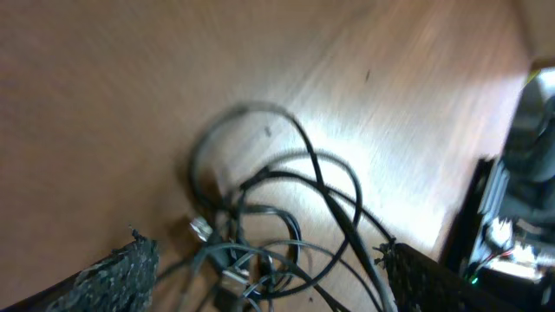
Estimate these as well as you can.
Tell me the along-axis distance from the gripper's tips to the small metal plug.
That'd be 0.075 metres.

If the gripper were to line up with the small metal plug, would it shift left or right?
The small metal plug? left.

